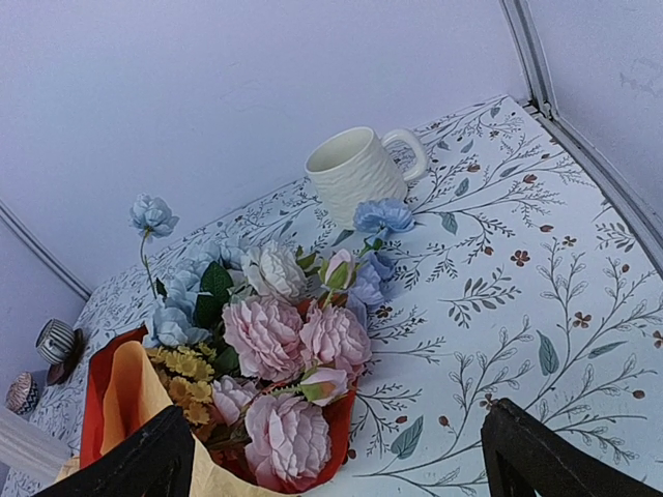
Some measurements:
(1) The cream mug's position minus the fingertip position, in camera axes x right, y down, z forward, units of millimeters: what is it?
Solution: [16, -130, 261]
(2) hey, could you tell me where the bouquet is compared to the gripper's fingertips? i'd like x, y, z in millimeters, with the camera's axes being x right, y down, z forward.
Solution: [-58, 18, 156]
